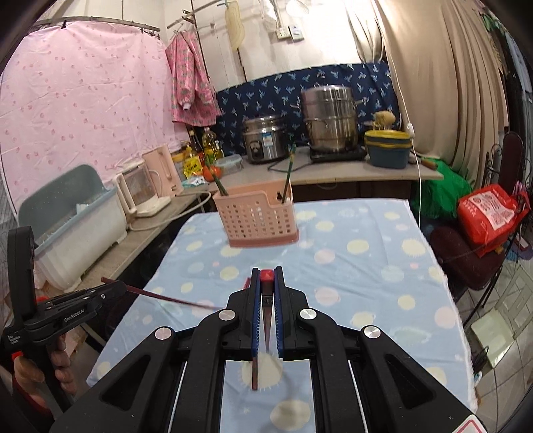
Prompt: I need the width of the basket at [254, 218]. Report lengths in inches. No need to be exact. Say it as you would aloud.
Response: Seven inches

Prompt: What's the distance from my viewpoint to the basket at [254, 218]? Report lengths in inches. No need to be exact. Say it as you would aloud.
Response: Nineteen inches

